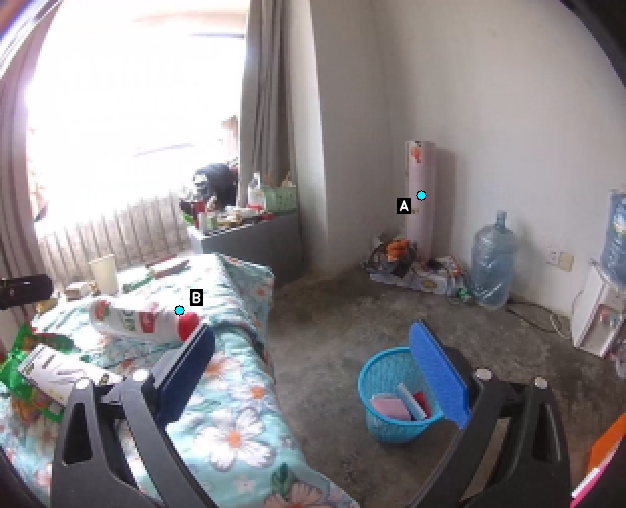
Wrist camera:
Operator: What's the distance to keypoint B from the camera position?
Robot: approximately 0.28 meters
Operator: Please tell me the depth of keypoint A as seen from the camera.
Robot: approximately 1.22 meters
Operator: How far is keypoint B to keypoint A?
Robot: approximately 1.30 meters
